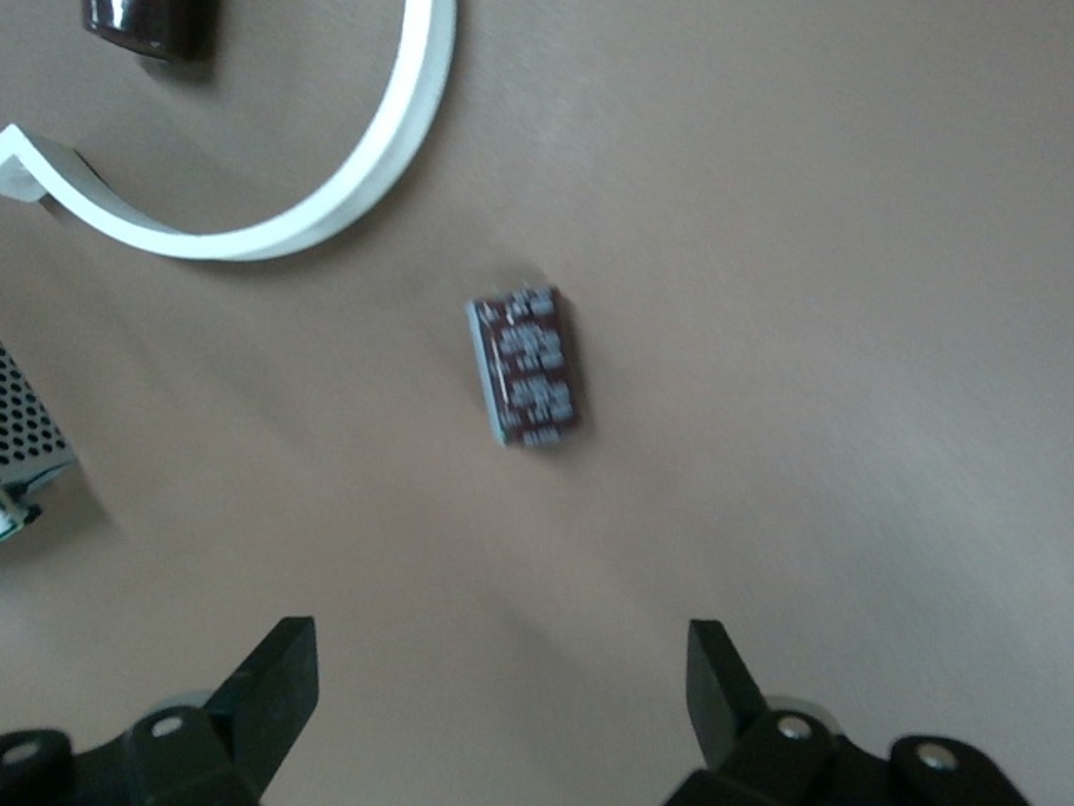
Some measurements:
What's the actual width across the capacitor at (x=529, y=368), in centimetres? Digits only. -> 2.8
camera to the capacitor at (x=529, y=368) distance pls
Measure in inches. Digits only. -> 8.1
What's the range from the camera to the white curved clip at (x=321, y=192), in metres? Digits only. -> 0.203
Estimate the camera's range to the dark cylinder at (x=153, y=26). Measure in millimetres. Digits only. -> 204
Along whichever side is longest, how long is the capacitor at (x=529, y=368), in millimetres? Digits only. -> 49
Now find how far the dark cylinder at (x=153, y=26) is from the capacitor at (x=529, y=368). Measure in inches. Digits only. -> 6.3
